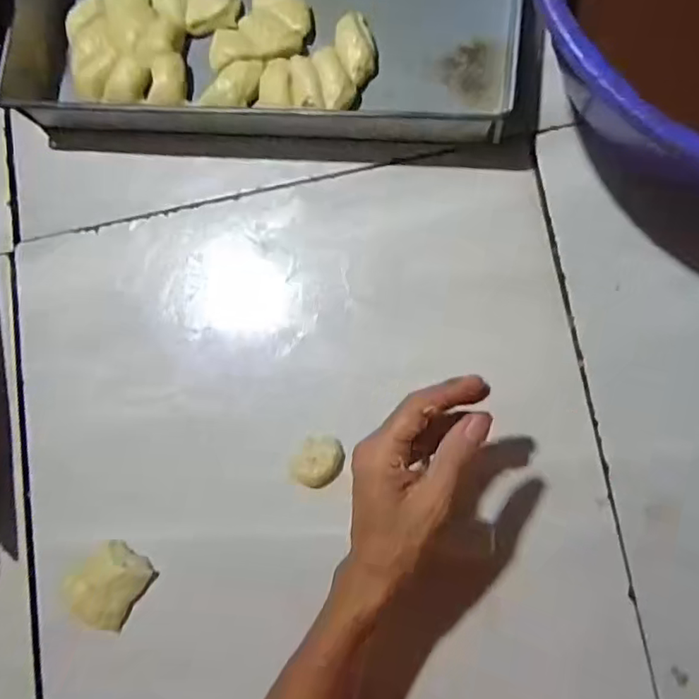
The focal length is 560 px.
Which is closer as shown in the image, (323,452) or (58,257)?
(323,452)

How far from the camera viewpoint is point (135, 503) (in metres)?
0.502

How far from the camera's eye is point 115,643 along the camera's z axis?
493mm

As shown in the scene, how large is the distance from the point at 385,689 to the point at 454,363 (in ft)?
0.874

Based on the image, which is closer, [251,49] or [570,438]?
[570,438]

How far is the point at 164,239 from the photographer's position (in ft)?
1.748

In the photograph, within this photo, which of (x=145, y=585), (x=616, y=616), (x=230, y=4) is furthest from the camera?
(x=230, y=4)

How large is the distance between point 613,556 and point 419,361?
218 millimetres

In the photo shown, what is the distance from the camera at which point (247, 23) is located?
0.543 metres

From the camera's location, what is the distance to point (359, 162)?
1.703 feet

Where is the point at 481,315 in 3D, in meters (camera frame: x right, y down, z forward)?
(0.112, -0.029, 0.477)

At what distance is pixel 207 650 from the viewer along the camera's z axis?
0.504 metres

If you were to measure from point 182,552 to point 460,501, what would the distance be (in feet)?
0.827

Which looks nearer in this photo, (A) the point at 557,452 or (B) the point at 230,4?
(A) the point at 557,452

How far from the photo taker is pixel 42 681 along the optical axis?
48.4cm

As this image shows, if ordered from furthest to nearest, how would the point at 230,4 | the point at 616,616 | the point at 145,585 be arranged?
1. the point at 230,4
2. the point at 145,585
3. the point at 616,616

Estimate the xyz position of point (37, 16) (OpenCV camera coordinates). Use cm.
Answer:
(-30.5, -32.5, 54.9)

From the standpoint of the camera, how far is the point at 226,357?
512mm

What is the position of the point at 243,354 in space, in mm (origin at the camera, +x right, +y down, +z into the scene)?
(-97, 4, 512)

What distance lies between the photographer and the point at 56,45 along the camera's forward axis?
57.6 cm

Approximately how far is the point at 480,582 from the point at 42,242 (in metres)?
0.509

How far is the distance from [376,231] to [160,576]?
36.3 centimetres

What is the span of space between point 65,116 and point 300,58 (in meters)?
0.229
